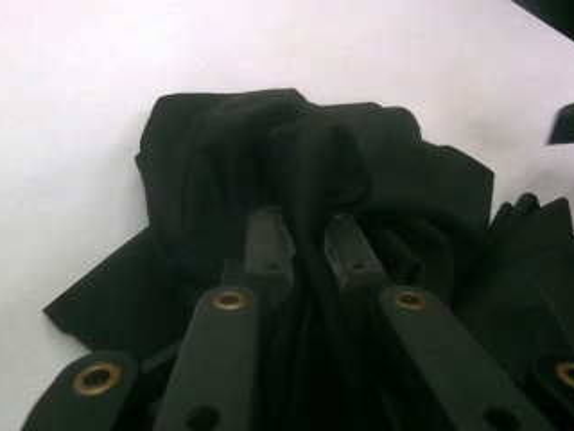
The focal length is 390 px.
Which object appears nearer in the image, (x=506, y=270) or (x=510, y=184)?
(x=506, y=270)

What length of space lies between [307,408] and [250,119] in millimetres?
111

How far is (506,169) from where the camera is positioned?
27.4cm

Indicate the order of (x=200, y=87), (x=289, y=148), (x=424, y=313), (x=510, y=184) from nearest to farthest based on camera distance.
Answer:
(x=424, y=313)
(x=289, y=148)
(x=200, y=87)
(x=510, y=184)

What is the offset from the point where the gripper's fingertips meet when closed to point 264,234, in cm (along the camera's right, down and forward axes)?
(-0.8, -0.2, -1.6)

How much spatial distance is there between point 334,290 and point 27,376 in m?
0.112

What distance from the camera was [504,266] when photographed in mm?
204

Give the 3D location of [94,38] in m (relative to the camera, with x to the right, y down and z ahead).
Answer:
(-0.118, -0.108, 0.228)

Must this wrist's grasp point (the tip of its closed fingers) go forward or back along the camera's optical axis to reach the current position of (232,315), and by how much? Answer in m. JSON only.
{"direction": "back", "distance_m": 0.045}

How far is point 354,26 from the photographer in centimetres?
32.9

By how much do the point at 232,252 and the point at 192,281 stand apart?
18 millimetres

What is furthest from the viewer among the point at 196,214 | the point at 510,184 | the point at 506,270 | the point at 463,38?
the point at 463,38

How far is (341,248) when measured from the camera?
92 millimetres

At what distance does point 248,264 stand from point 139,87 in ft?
0.572

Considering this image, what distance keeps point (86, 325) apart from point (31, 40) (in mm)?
182

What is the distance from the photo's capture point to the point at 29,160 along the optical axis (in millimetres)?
169

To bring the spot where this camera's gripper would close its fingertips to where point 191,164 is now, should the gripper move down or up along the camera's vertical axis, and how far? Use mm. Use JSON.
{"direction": "up", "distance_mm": 28}

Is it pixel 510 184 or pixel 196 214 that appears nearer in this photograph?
pixel 196 214

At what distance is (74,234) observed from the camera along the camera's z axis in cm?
15.6

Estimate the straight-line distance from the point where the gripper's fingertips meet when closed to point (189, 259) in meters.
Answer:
0.051

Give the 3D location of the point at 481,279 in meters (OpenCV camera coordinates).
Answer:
(0.095, 0.031, 0.198)

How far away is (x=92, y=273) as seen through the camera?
0.142 metres

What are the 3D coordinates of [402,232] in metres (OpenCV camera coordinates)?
(0.051, 0.008, 0.176)

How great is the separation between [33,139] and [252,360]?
0.576 feet

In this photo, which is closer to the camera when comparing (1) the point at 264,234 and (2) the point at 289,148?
(1) the point at 264,234

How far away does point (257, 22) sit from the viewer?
289mm

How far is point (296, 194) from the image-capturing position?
11.1 centimetres
